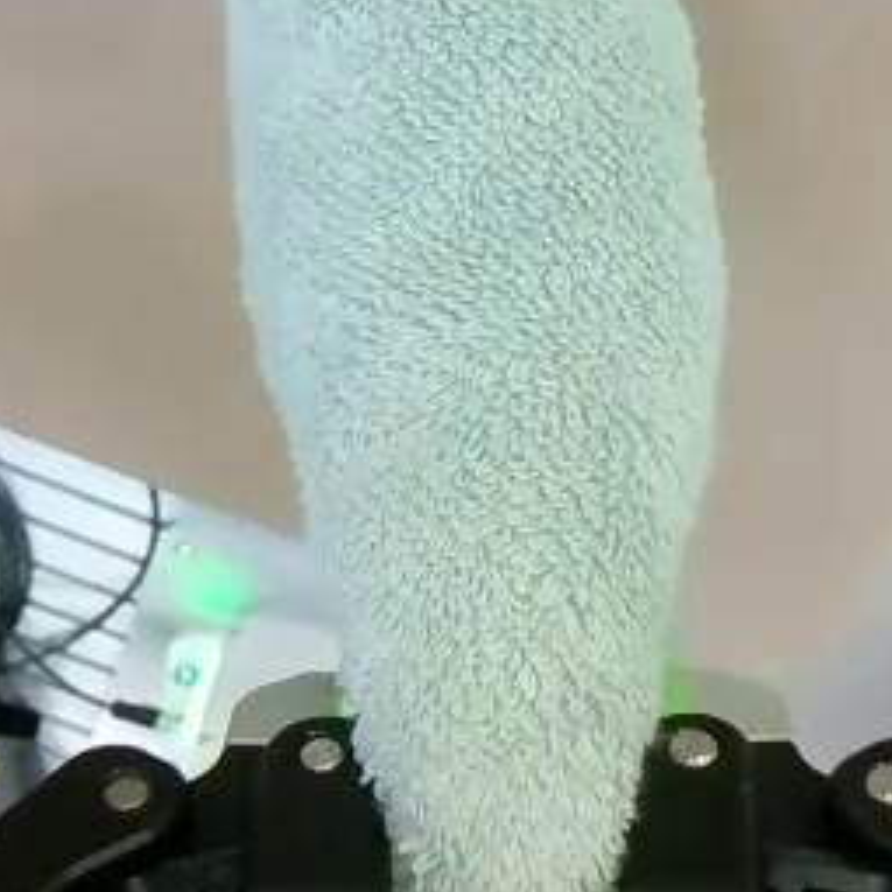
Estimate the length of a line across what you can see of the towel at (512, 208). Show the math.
Physical span ≈ 4.9 cm
Opposite edges: (242, 249), (709, 179)
Span in pixels = √((709 − 242)² + (249 − 179)²) = 472 px
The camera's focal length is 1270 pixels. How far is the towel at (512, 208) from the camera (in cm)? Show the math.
Distance = focal length × physical span / span in pixels = 1270 × 4.9 / 472 = 13.2 cm
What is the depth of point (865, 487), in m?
0.514
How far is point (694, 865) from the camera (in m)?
0.088
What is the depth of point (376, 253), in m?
0.118
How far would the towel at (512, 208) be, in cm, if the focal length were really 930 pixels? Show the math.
Distance = focal length × physical span / span in pixels = 930 × 4.9 / 472 = 9.7 cm
